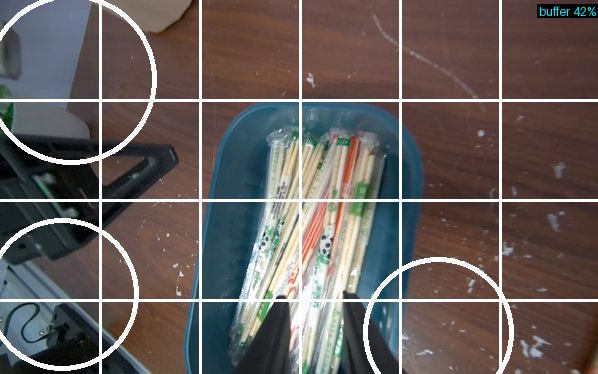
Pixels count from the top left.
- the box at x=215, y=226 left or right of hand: Left.
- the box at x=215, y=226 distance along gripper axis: 10 centimeters.
